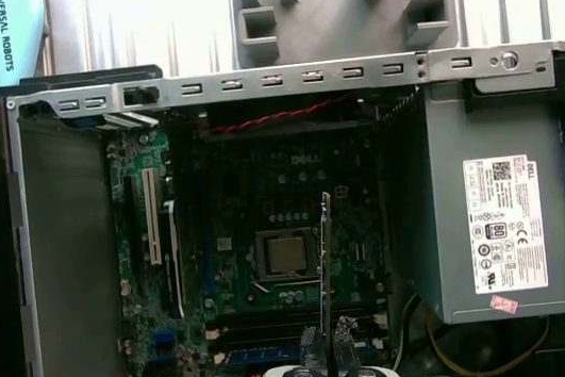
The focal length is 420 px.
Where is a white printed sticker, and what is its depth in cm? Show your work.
Position in the image: (500, 184)
Edges: (499, 158), (512, 289)
Span in the image = sqrt((512 - 499)**2 + (289 - 158)**2) = 132 px
Real span ~ 7.6 cm
Depth = focal length * real span / span in the image = 420 * 7.6 / 132 = 24.2 cm
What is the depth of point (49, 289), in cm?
28.4
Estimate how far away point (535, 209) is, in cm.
24.1
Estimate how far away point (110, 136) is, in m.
0.387
